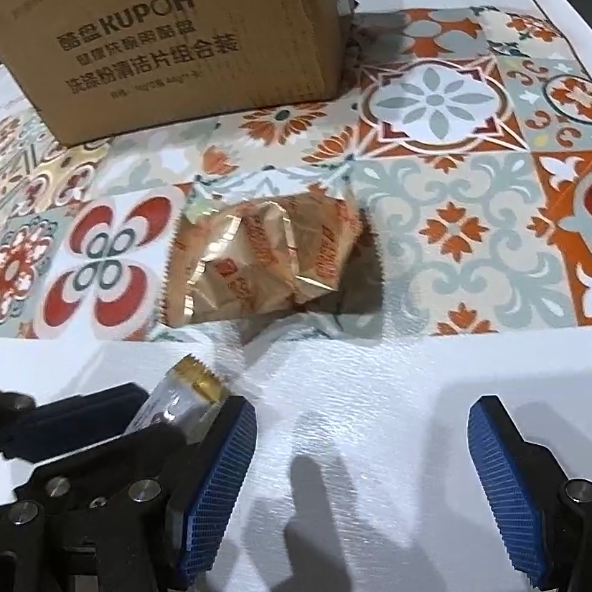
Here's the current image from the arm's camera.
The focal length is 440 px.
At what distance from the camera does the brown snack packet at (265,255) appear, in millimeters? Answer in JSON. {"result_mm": 152}
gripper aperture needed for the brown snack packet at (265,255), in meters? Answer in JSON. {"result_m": 0.041}
